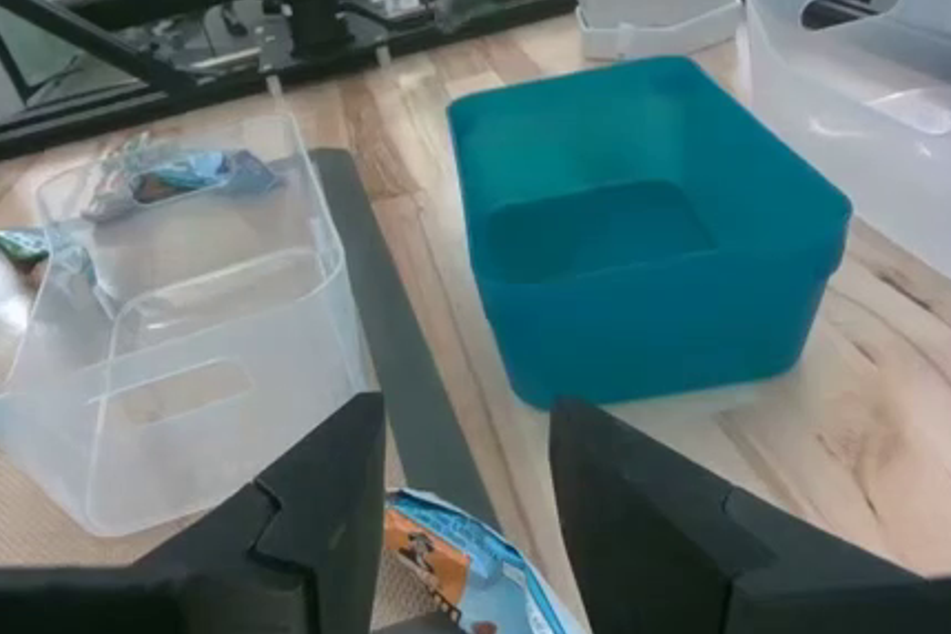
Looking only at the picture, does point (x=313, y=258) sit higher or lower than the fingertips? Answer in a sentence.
Point (x=313, y=258) is higher in the picture.
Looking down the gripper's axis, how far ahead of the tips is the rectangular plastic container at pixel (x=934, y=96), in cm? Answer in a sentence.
The forward offset of the rectangular plastic container at pixel (x=934, y=96) from the gripper's fingertips along the gripper's pointing direction is 31.7 centimeters.
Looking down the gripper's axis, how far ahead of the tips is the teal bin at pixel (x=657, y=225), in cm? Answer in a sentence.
The forward offset of the teal bin at pixel (x=657, y=225) from the gripper's fingertips along the gripper's pointing direction is 26.1 centimeters.
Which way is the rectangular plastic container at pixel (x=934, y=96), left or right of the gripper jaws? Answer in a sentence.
To center on the rectangular plastic container at pixel (x=934, y=96), the arm must translate right.
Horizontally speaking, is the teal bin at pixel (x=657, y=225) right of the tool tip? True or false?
True.
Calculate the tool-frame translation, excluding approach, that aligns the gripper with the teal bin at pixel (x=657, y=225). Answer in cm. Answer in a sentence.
The gripper should go 11.8 centimeters to the right and 3.9 centimeters down.
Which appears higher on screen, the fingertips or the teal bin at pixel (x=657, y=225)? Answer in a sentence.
The teal bin at pixel (x=657, y=225) is higher in the frame.
